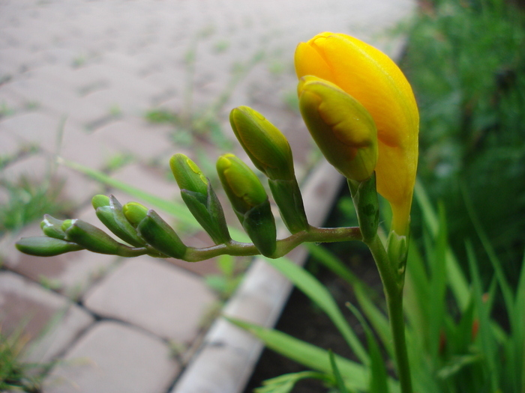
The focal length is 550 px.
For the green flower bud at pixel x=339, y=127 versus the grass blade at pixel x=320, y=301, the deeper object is the grass blade.
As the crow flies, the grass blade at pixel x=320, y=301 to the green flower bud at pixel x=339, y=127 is 14.0 cm.
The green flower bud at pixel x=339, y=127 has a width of 1.2 cm.
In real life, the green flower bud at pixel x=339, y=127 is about 2.4 cm long.
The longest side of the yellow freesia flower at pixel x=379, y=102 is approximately 4.5 cm.
